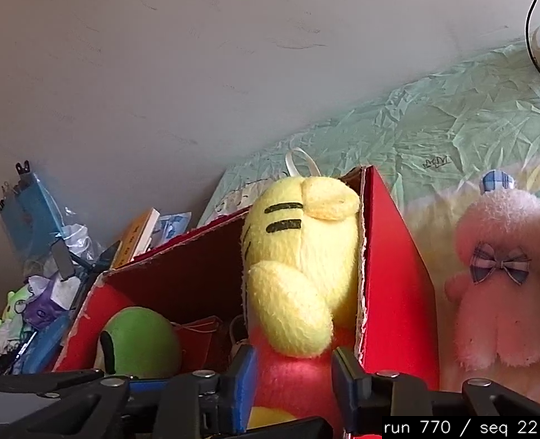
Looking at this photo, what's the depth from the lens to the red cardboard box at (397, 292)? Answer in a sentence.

The red cardboard box at (397, 292) sits 222 mm from the camera.

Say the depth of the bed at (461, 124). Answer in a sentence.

The range from the camera to the bed at (461, 124) is 457 mm.

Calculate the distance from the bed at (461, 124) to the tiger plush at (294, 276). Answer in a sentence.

The bed at (461, 124) and the tiger plush at (294, 276) are 384 mm apart.

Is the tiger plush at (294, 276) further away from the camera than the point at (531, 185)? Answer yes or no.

No.

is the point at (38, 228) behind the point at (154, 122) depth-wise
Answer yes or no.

Yes.

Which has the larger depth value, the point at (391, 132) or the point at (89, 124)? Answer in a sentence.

Of the point at (391, 132) and the point at (89, 124), the one with the larger depth is the point at (89, 124).

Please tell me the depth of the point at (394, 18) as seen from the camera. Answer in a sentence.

Seen from the camera, the point at (394, 18) lies at a depth of 556 mm.

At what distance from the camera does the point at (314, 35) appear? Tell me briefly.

The depth of the point at (314, 35) is 603 mm.

